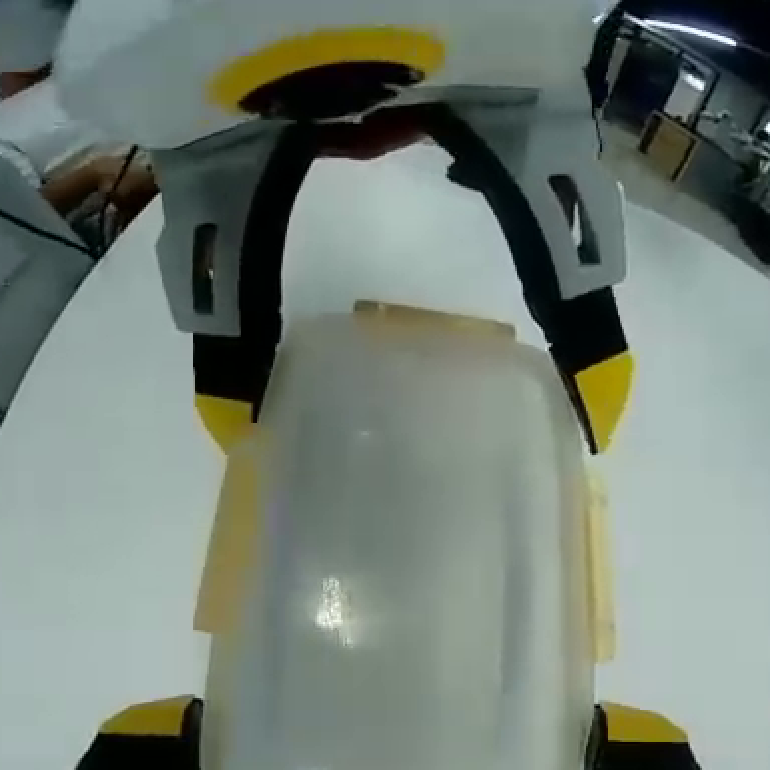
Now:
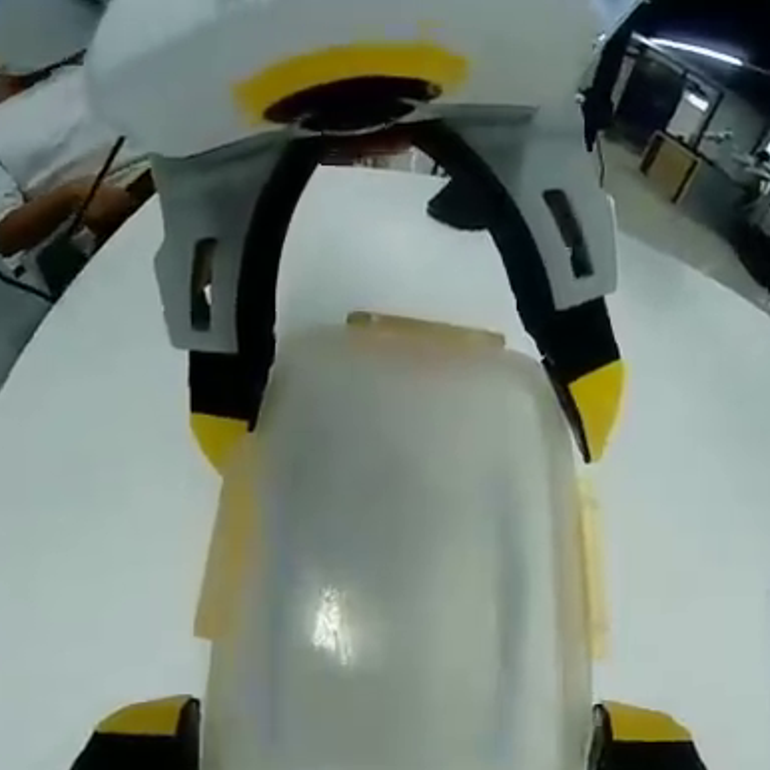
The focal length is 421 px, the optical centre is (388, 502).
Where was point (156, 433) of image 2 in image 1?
hidden
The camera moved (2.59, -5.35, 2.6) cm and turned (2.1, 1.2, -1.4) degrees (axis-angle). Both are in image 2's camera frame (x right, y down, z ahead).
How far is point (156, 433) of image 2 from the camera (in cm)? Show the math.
Same point in image 1: hidden, so can't triangulate
Estimated depth: about 20.4 cm
